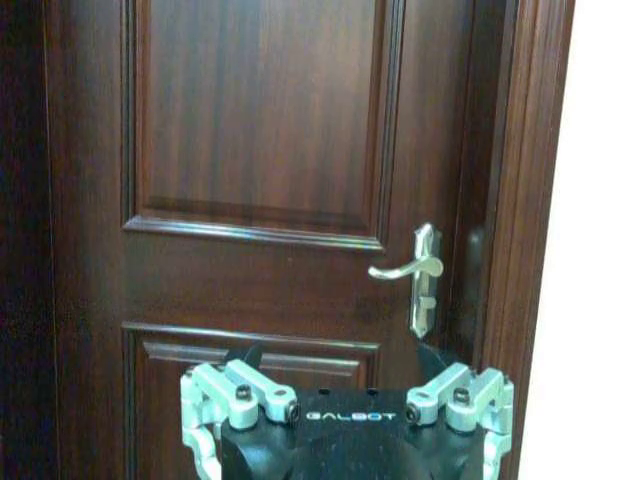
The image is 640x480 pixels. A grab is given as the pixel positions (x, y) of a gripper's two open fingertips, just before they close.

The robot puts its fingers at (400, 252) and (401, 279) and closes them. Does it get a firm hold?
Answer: Yes

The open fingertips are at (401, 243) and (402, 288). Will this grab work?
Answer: Yes

